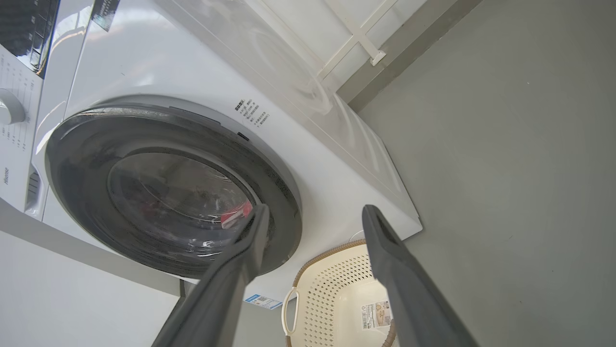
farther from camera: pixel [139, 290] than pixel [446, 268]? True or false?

true

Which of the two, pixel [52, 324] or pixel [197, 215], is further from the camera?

pixel [52, 324]

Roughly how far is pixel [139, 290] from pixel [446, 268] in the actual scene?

approximately 185.0 cm

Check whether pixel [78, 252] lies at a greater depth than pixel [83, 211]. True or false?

true

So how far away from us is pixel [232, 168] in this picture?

approximately 39.0 cm

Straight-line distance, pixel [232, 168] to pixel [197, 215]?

approximately 31.9 cm

